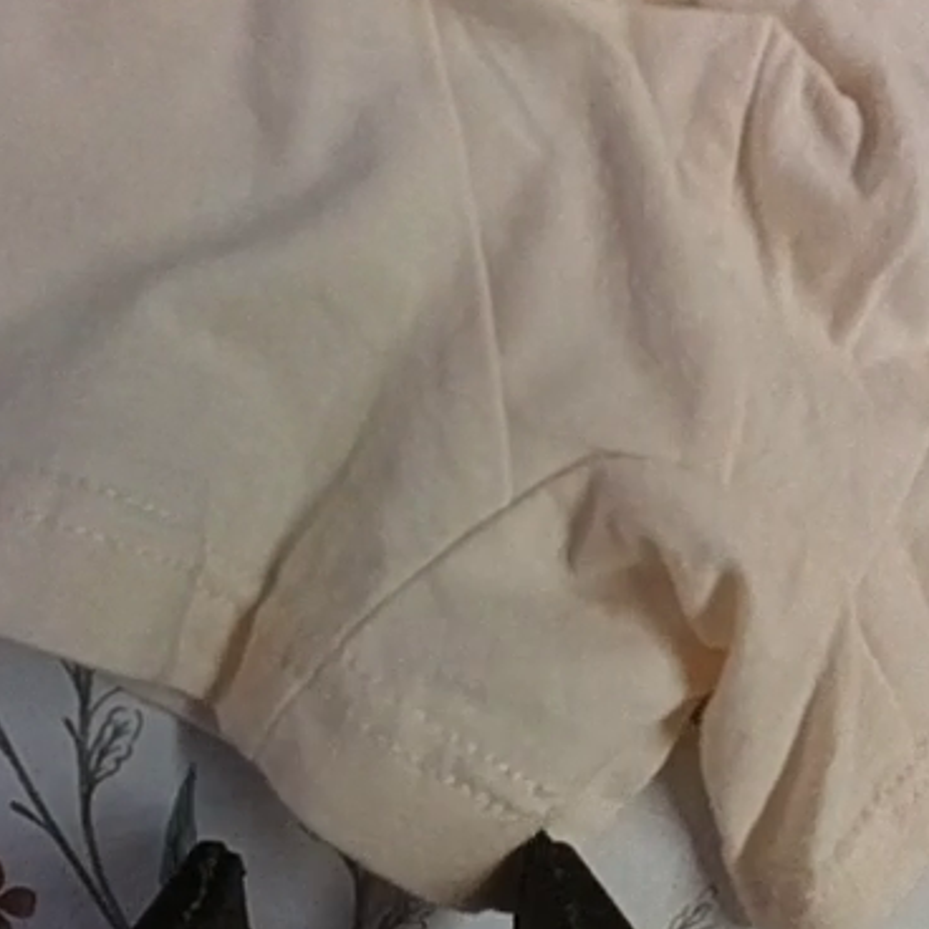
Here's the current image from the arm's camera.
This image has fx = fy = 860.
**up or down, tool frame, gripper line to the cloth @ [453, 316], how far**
Up 5.7 cm

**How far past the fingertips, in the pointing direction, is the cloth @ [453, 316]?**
About 3.7 cm

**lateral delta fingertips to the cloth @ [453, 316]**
Right 0.8 cm

